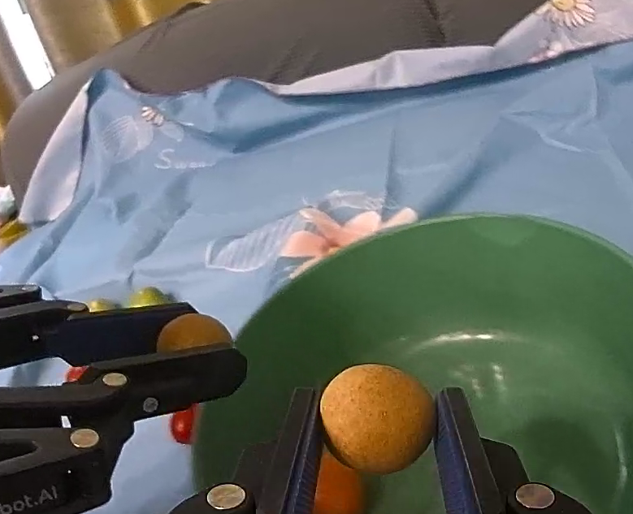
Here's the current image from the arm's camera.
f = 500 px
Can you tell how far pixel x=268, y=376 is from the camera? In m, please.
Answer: Looks like 0.249 m.
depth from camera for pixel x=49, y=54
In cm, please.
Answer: Roughly 102.4 cm from the viewpoint.
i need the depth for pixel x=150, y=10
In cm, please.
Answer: Roughly 100.5 cm.
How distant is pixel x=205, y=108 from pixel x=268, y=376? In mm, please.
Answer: The distance is about 473 mm.
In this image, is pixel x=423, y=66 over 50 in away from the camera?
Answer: No.
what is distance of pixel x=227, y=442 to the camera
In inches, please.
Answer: Approximately 8.4 in.
